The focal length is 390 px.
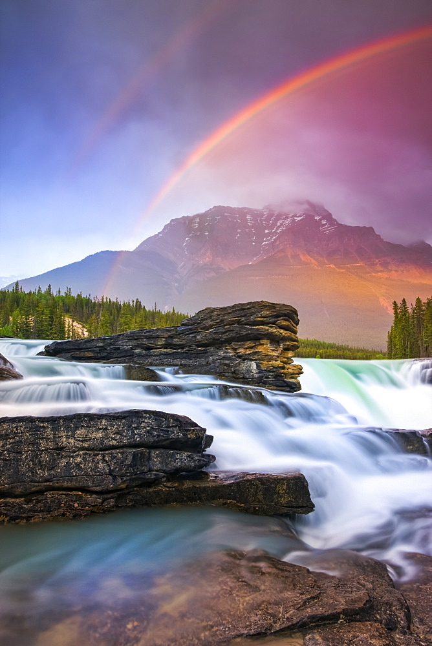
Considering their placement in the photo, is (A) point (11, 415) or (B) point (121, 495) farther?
(A) point (11, 415)

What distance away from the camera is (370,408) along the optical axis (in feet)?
90.0

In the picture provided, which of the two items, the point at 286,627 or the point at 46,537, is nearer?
the point at 286,627

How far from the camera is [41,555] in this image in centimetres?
694

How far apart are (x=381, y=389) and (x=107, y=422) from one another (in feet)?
94.0

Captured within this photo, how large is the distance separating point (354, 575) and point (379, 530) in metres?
3.48

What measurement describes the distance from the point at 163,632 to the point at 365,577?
10.6 feet

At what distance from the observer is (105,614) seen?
515cm

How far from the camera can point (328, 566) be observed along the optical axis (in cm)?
661

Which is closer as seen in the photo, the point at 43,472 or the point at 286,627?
the point at 286,627

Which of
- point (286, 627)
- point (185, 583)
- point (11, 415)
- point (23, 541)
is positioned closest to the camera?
point (286, 627)

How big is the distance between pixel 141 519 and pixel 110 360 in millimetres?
19091

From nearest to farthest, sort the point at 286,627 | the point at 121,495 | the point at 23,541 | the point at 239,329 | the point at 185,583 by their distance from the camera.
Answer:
the point at 286,627
the point at 185,583
the point at 23,541
the point at 121,495
the point at 239,329

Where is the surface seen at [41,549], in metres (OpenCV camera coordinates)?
(-3.16, 4.10, 7.13)

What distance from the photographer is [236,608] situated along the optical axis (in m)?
5.07

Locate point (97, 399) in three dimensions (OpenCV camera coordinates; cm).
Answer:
(-453, 292, 1505)

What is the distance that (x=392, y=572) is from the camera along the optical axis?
6914 millimetres

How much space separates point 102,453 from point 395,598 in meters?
5.99

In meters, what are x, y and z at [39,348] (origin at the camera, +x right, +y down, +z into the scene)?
(-17.14, 2.47, 38.22)

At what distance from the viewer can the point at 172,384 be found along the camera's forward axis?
18.0m

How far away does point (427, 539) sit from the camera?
8.46 meters

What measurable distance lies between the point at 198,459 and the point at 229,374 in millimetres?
14282

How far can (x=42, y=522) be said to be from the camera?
318 inches
